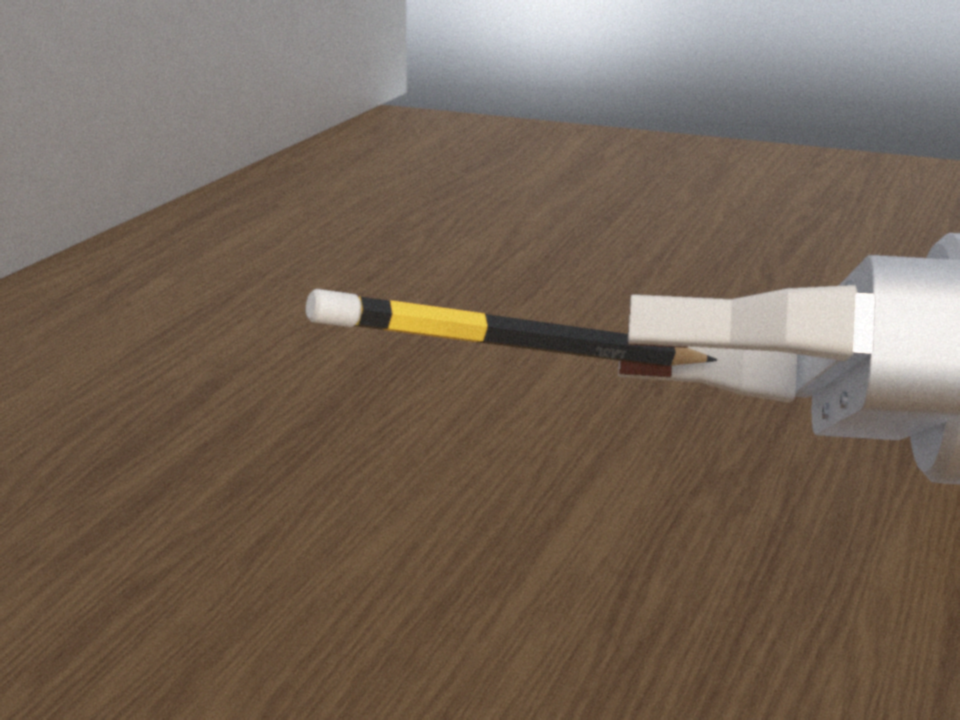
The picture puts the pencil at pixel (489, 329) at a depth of 0.51 m.
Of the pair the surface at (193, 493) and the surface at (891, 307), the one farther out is the surface at (193, 493).
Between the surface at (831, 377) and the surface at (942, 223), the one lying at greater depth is the surface at (942, 223).
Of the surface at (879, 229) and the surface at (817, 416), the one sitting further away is the surface at (879, 229).
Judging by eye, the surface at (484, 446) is 2.92 m from the camera.
